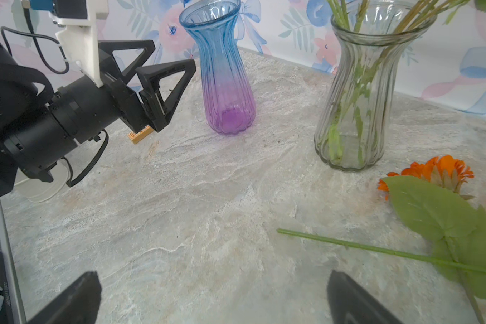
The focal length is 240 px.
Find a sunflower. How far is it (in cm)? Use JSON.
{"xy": [439, 171], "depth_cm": 30.2}
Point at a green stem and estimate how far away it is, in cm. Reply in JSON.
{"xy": [372, 248], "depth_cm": 31.5}
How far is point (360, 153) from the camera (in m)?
0.370
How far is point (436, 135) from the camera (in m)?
0.405
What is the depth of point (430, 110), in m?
0.440
